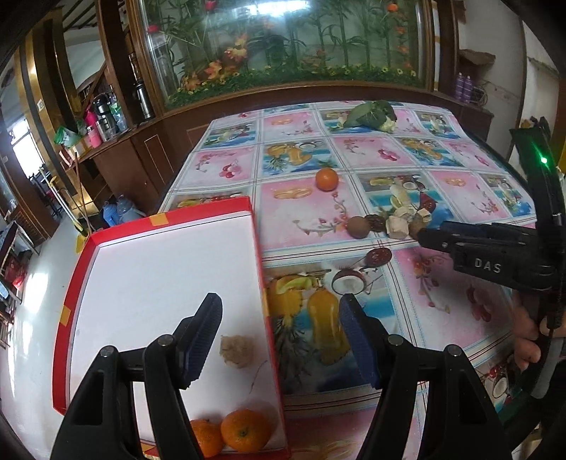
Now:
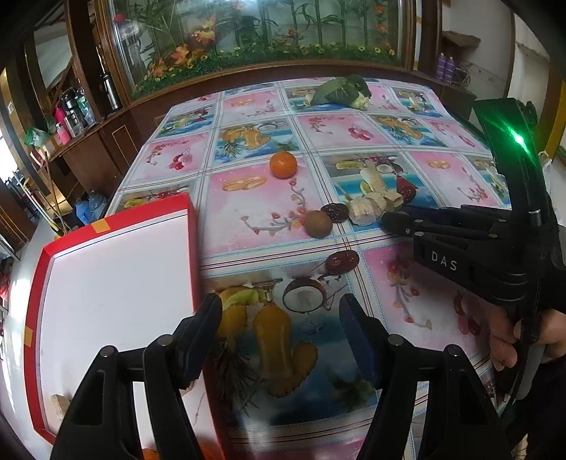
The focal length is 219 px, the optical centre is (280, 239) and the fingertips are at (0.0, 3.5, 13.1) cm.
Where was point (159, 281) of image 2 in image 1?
[221, 269]
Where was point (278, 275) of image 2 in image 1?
[327, 267]
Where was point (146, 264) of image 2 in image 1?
[208, 255]
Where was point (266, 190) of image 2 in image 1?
[312, 199]
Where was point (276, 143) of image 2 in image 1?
[318, 160]
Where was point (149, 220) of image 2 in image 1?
[210, 218]
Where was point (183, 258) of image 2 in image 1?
[247, 251]
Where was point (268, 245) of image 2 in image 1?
[317, 243]
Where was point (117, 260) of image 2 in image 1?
[176, 251]
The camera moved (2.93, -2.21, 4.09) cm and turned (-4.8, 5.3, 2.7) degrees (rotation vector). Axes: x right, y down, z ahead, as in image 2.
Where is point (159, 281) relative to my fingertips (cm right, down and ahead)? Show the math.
In image 1: (221, 269)
Lens distortion: too large to triangulate
Depth ~ 17.4 cm
Right of the camera ~ -11.0 cm
Down from the camera ~ 3.8 cm
From the fingertips = (right, down, depth) - fingertips = (-11.0, 3.8, 17.4) - (0.0, 3.5, 13.1) = (-11.0, 0.3, 4.3) cm
If I closed now, would that point be between the fingertips? no
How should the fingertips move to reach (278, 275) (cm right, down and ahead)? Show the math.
In image 1: (327, 267)
Lens distortion: small
Corrected for the turn = (327, 267) rotated by (4.8, -5.3, -2.7) degrees = (307, 246)
Disparity in x = 307 - 278 = 29 px
Pixels from centre = 307 - 280 = 27 px
Depth = (focal length * move right - pixels from centre * move ahead) / disparity = (219 * 2.93 - 27 * 4.09) / 29 = (641.67 - 110.43) / 29 = 531.24 / 29 = 18.3 cm
Right of the camera = (x - centre x) * depth / focal length = (278 - 280) * 18.3 / 219 = -0.2 cm
Down from the camera = (y - centre y) * depth / focal length = (275 - 239) * 18.3 / 219 = 3.0 cm
From the fingertips = (right, down, depth) - fingertips = (-0.2, 3.0, 18.3) - (0.0, 3.5, 13.1) = (-0.2, -0.5, 5.2) cm
If I closed now, would that point be between the fingertips? no
